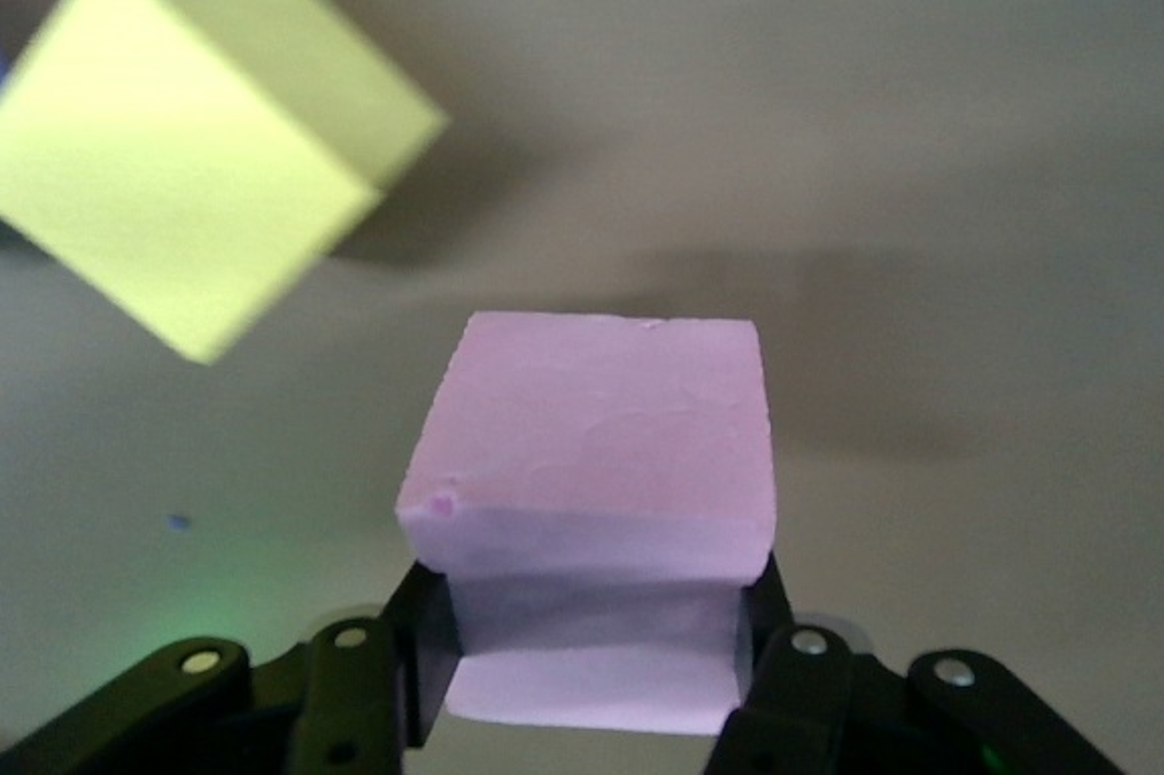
Poking the yellow block at (202, 124) so it moves away from the image's vertical centre line: right or left side?
Answer: Right
Zoomed in at the bottom of this image and scrolling up, which of the pink block at (588, 491) or the yellow block at (202, 124) comes into view first?
Answer: The pink block
A crop window is centered on the pink block at (588, 491). To re-center it on the yellow block at (202, 124), which way should it slide, left or right?
Answer: Left
Using screen coordinates where y increases downward, is the dy needed to move a cursor from the yellow block at (202, 124) to the pink block at (588, 491) positive or negative?
Answer: Positive
